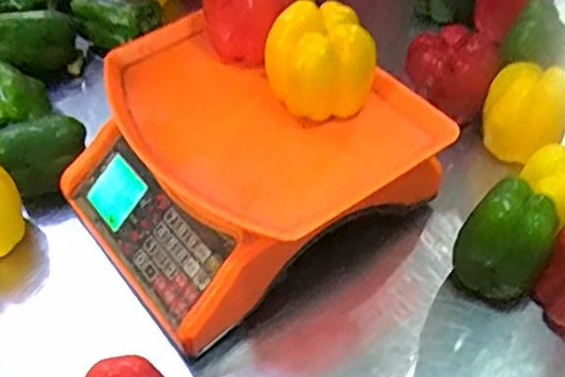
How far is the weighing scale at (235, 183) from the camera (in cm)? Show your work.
Edges: (111, 263), (393, 76)
Actual size ≈ 31.3 cm
Size in pixels = √((393 - 111)² + (263 - 76)²) = 338 px
Focal length ≈ 680 px
Distance = focal length · actual size / size in pixels = 680 · 31.3 / 338 = 63.0 cm
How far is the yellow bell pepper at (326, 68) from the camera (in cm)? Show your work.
Edges: (323, 2), (322, 122)
Actual size ≈ 10.0 cm
Size in pixels = √((323 - 322)² + (122 - 2)²) = 120 px
Distance = focal length · actual size / size in pixels = 680 · 10.0 / 120 = 56.7 cm
